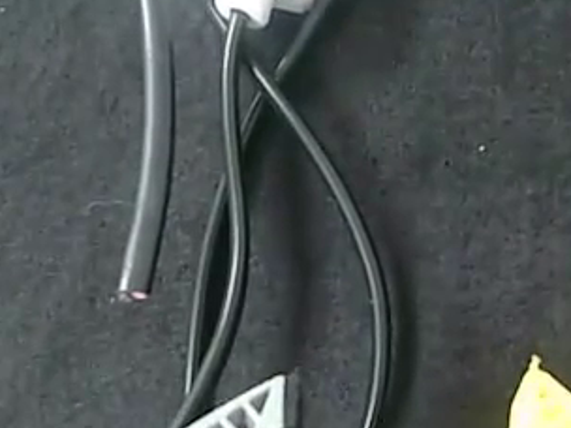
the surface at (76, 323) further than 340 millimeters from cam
nope

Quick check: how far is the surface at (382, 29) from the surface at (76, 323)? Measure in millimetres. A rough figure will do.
84 millimeters

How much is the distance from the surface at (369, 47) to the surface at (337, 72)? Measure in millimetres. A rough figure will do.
8 millimeters

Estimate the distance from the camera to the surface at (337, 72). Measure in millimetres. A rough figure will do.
165 millimeters

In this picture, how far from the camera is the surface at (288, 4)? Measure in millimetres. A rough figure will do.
161 millimeters

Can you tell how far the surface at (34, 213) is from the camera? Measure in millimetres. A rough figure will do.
182 millimeters

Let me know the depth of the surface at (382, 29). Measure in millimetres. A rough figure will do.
164 millimeters

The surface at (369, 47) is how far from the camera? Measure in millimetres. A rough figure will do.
164 millimeters

